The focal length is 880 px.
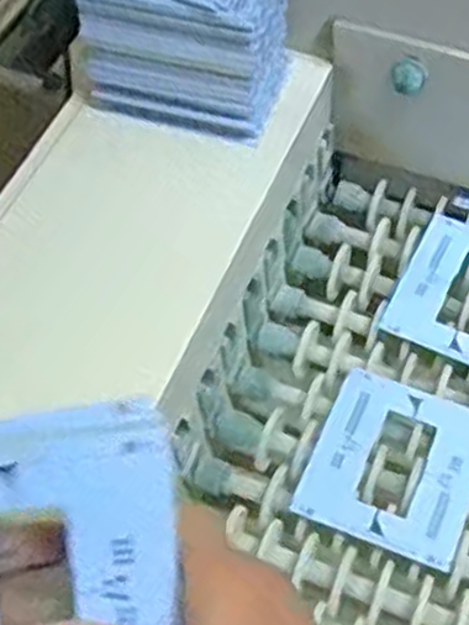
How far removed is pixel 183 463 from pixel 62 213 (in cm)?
17.7

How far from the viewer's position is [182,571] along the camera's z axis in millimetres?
321

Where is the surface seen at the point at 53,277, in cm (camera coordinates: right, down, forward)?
(-11.4, -2.2, 57.8)

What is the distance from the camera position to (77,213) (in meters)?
0.578

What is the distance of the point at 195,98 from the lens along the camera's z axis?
1.819 feet

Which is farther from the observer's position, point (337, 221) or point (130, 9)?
point (337, 221)

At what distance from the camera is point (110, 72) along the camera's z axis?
550 mm

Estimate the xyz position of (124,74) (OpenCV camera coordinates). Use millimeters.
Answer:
(-67, -145, 550)

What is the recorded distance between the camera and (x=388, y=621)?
525 millimetres

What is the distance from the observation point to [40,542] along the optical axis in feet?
1.145

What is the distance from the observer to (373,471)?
55.1 centimetres

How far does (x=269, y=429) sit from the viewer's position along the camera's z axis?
1.875ft

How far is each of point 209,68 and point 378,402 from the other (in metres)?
0.234

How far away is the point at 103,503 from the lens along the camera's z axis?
30.5 centimetres

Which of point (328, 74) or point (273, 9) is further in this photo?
point (328, 74)

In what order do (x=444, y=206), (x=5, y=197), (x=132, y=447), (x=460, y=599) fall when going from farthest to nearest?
(x=444, y=206), (x=5, y=197), (x=460, y=599), (x=132, y=447)

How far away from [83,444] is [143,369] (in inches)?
11.91

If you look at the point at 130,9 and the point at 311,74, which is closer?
the point at 130,9

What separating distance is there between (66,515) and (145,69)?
32.4cm

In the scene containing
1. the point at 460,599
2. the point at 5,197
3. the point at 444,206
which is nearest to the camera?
the point at 460,599

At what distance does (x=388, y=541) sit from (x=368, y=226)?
0.254 meters

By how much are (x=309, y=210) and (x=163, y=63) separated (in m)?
0.174

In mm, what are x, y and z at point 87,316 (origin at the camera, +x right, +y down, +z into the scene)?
(-95, 3, 590)
